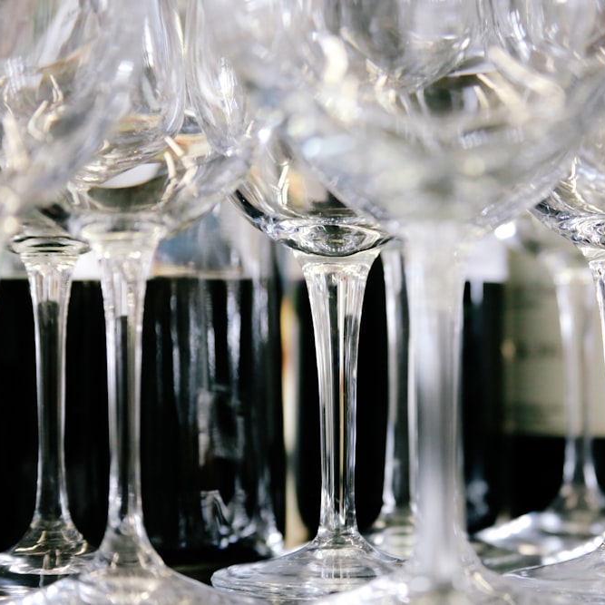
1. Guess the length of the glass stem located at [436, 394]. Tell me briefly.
About 97 mm, I think.
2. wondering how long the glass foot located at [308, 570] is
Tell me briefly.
Around 59 mm long.
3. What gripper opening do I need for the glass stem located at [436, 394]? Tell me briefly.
Something like 11 mm.
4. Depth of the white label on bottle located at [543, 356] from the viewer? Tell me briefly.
895 mm, roughly.
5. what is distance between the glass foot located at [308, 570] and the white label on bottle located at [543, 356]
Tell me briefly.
Looks like 273 mm.
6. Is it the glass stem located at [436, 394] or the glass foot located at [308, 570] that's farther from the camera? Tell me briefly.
The glass foot, I'd say.
